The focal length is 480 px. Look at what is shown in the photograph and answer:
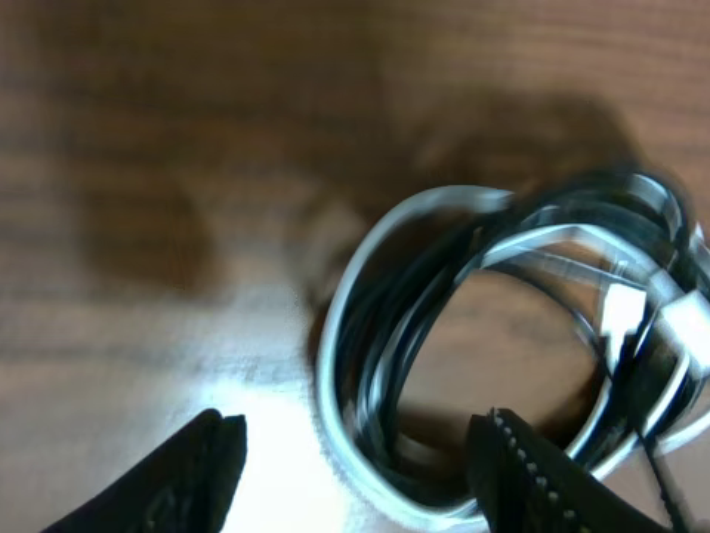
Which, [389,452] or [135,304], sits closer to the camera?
[135,304]

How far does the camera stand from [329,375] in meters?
0.13

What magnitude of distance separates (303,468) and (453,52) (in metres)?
0.12

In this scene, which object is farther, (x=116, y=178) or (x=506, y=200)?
(x=506, y=200)

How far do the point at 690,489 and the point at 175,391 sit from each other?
0.21 metres

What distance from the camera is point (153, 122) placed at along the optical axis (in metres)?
0.11

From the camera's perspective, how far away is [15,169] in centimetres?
10.3

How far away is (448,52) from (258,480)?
12.9 centimetres

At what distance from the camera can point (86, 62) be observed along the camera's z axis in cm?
10.2

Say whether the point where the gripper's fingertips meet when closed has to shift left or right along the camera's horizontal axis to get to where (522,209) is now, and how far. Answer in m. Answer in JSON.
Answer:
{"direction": "right", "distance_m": 0.043}

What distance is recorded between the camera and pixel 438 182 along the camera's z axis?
130 mm

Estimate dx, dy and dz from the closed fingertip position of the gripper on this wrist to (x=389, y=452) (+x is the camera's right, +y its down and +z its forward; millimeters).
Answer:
(11, 21, 46)

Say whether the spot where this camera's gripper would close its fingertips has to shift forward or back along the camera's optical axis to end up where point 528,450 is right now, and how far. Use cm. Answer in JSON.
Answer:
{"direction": "back", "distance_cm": 2.0}

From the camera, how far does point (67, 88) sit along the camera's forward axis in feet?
0.33

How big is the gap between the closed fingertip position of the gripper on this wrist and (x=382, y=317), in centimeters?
4.0

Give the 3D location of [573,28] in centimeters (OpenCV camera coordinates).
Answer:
(5.9, -6.4, 12.9)

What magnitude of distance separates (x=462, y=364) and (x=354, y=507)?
0.187ft

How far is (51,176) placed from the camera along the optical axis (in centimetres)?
10.6

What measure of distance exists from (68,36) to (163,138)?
0.087 feet

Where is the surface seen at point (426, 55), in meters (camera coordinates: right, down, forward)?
(0.018, -0.053, 0.120)

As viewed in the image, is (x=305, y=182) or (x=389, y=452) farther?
(x=389, y=452)

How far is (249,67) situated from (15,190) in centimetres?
5.8

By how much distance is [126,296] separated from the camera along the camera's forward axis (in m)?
0.12

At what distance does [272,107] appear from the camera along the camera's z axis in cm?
11.4

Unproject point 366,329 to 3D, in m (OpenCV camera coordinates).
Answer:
(0.003, 0.017, 0.130)
